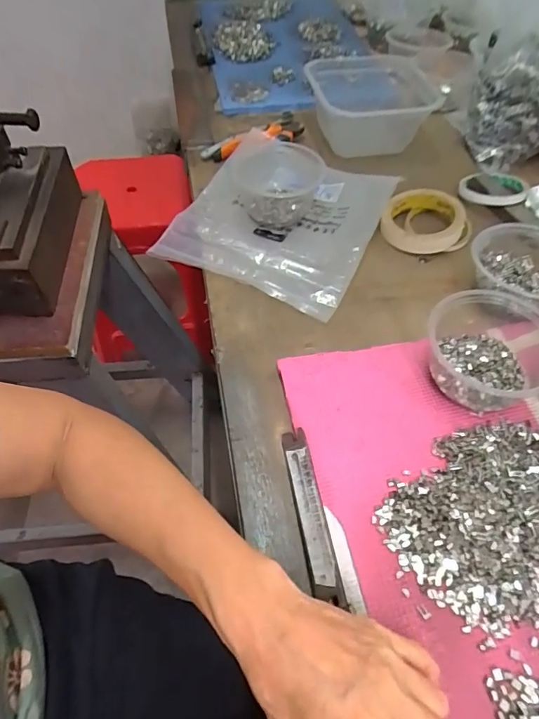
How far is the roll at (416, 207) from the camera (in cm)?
58.6
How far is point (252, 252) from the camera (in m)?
0.558
